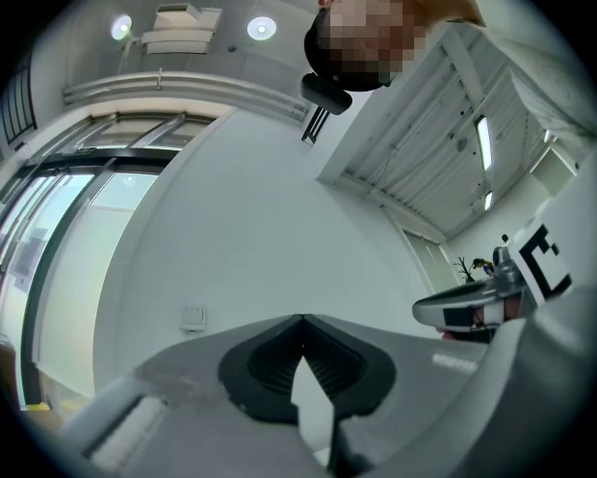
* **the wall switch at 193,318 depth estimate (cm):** 37
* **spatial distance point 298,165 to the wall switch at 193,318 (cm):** 150
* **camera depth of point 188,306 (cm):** 39
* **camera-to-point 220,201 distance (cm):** 72
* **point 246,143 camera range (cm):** 129
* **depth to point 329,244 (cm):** 89
